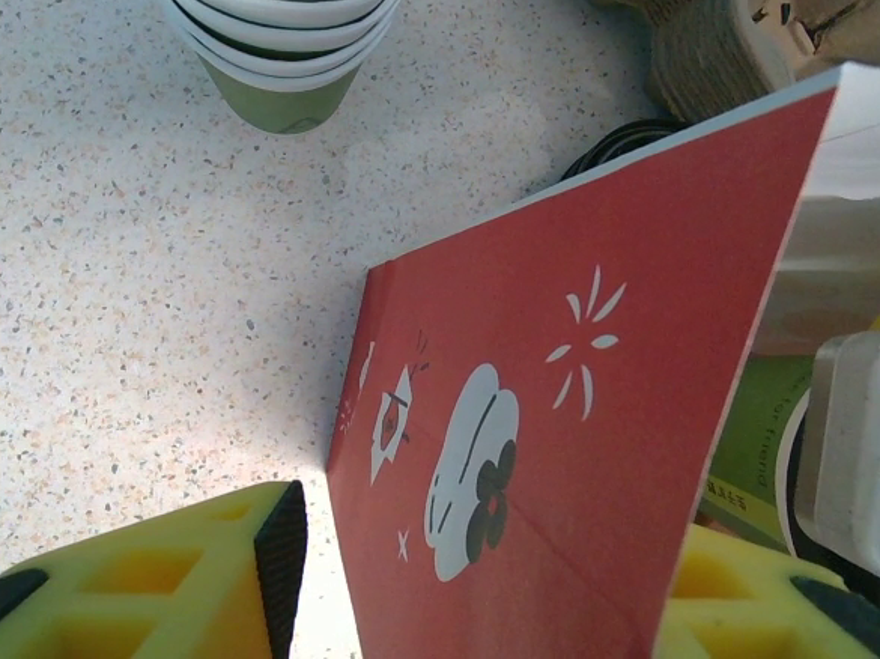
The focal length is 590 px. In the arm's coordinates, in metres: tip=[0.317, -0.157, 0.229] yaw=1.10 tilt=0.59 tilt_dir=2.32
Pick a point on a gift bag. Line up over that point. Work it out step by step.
Gift bag: pixel (546, 357)
Spot straight below the gripper: (325, 392)
Gap right in the picture ~ 0.015 m
Gap up in the picture ~ 0.025 m
Picture right, in the arm's axes = (cos(yaw), sin(yaw)) = (cos(1.10), sin(1.10)) = (0.454, 0.891)
Picture up, in the arm's axes = (-sin(yaw), cos(yaw)) = (-0.891, 0.454)
Move = gap right * picture right + gap up * picture up = 0.015 * (0.454, 0.891) + 0.025 * (-0.891, 0.454) = (-0.015, 0.025) m
New position = tip + move = (0.317, -0.157) + (-0.015, 0.025) = (0.302, -0.132) m
Length of the move = sqrt((-0.015)**2 + 0.025**2) = 0.029 m
Lined up before moving (within 0.02 m)? 0.029 >= 0.02, so no
